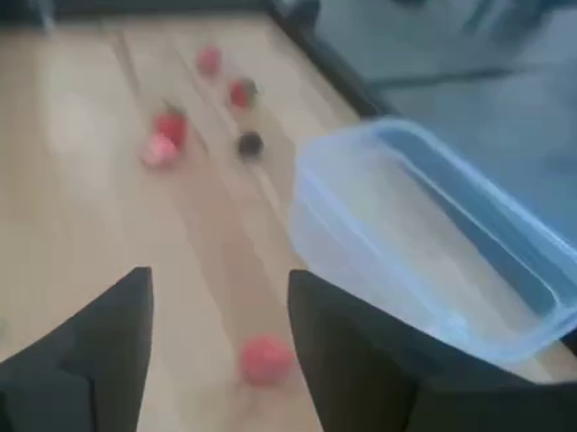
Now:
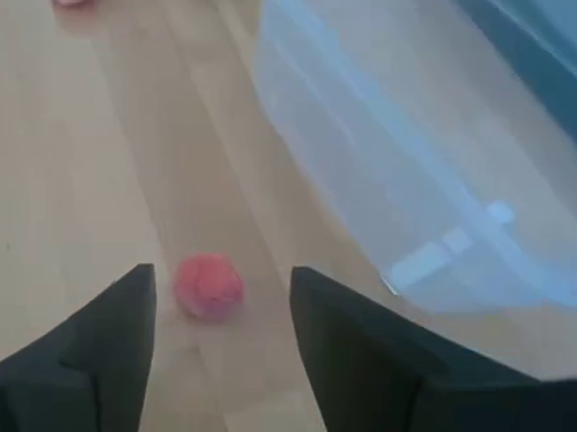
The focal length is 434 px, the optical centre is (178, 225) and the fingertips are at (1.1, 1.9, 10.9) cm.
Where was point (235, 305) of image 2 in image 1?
[285, 374]
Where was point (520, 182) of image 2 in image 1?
[470, 300]
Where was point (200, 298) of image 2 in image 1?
[257, 369]
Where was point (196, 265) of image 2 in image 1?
[253, 345]
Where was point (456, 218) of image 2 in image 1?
[429, 321]
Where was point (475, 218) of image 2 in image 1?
[442, 320]
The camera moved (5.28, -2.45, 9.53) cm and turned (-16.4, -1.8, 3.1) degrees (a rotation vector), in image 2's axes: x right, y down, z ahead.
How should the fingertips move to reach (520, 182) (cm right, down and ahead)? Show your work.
In image 1: (470, 300)
Lens distortion: small
Corrected for the turn = (470, 300) rotated by (16.4, 1.8, -3.1) degrees = (490, 159)
Parallax in x = 490 - 520 = -30 px
Pixels from centre = 490 - 178 = 312 px
Depth = (focal length * move right - pixels from centre * move ahead) / parallax = (434 * 5.28 - 312 * 9.53) / (-30) = (2291.52 - 2973.36) / (-30) = -681.84 / (-30) = 22.7 cm
Right of the camera: about 18.2 cm
Down from the camera: about -2.3 cm
Offset = (right, down, depth) - fingertips = (18.2, -2.3, 22.7) - (1.1, 1.9, 10.9) = (17.1, -4.2, 11.8) cm
Is that point where the fingertips would close? no
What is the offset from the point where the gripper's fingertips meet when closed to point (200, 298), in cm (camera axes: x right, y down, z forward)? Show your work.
In image 1: (257, 369)
Lens distortion: small
Corrected for the turn = (257, 369) rotated by (16.4, 1.8, -3.1) degrees = (271, 236)
Parallax in x = 271 - 200 = 71 px
Pixels from centre = 271 - 178 = 93 px
Depth = (focal length * move right - pixels from centre * move ahead) / parallax = (434 * 5.28 - 93 * 9.53) / 71 = (2291.52 - 886.29) / 71 = 1405.23 / 71 = 19.8 cm
Right of the camera = (x - centre x) * depth / focal length = (200 - 178) * 19.8 / 434 = 1.0 cm
Down from the camera = (y - centre y) * depth / focal length = (298 - 225) * 19.8 / 434 = 3.3 cm
Offset = (right, down, depth) - fingertips = (1.0, 3.3, 19.8) - (1.1, 1.9, 10.9) = (-0.1, 1.4, 8.9) cm
Is that point where the fingertips would close? no
